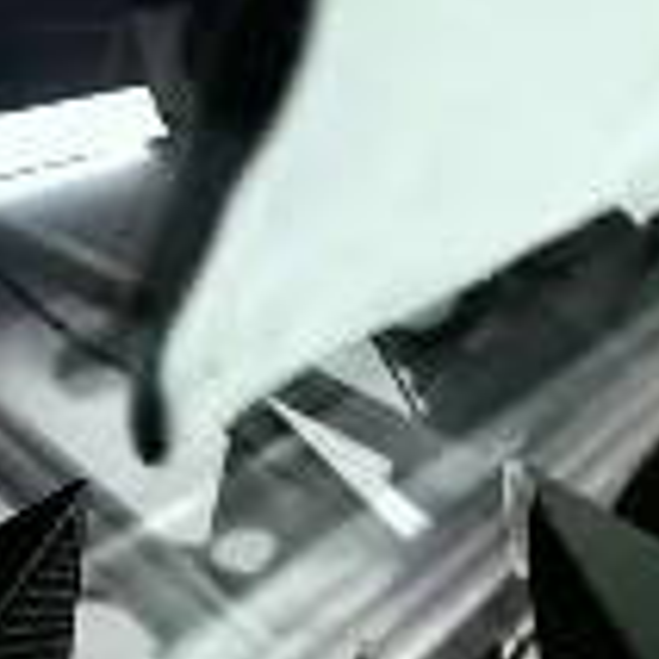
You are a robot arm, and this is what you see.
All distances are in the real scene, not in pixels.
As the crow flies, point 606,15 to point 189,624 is 18.2cm.
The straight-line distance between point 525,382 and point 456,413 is 5.2cm.
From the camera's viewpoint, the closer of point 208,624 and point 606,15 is point 606,15.
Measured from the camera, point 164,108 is 23.7cm away.
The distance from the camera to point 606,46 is 35.2cm.
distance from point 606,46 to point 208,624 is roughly 17.8cm
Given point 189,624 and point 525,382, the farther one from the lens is point 525,382.
